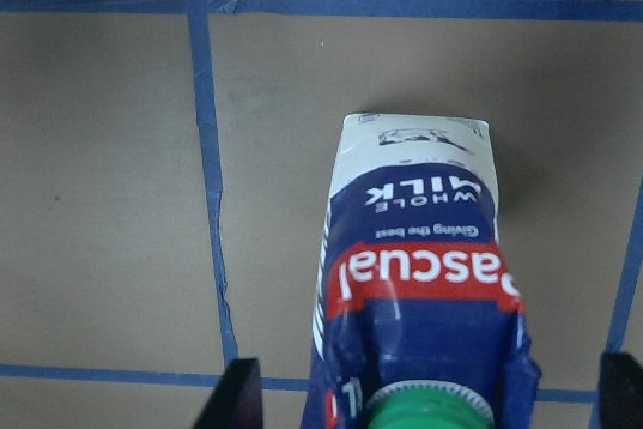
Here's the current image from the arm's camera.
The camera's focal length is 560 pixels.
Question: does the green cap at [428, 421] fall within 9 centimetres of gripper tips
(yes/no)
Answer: yes

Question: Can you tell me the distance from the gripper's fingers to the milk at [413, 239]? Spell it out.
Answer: four centimetres

